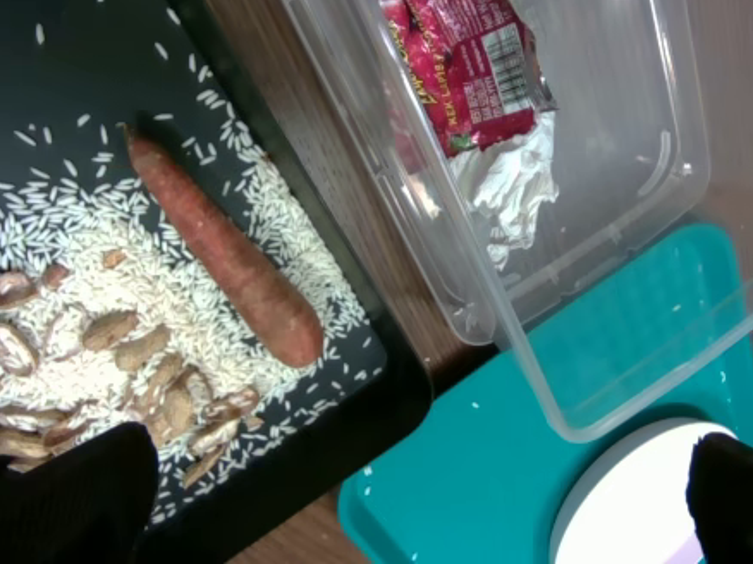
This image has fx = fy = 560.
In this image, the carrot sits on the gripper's left.
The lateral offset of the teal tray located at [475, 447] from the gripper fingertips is 0.033 metres right.
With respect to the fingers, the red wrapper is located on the right.
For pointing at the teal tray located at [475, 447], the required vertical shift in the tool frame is down.
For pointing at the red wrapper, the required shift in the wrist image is up.
